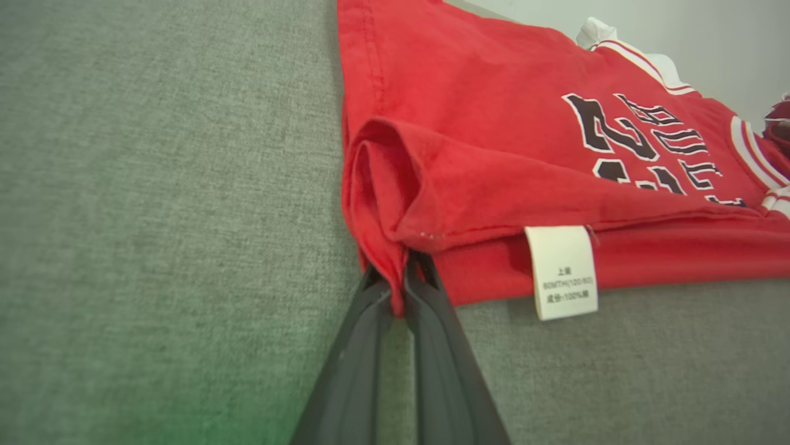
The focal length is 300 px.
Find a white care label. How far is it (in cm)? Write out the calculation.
Position in the image: (563, 264)
Opposite edges: (556, 226), (569, 316)
Size in pixels = √((569 - 556)² + (316 - 226)²) = 91 px
True size ≈ 3.1 cm
Depth = focal length × true size / size in pixels = 300 × 3.1 / 91 = 10.2 cm
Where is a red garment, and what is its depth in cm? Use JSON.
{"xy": [478, 94], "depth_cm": 15.6}
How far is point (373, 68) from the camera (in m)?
0.138
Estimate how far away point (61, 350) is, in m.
0.069
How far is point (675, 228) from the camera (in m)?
0.141
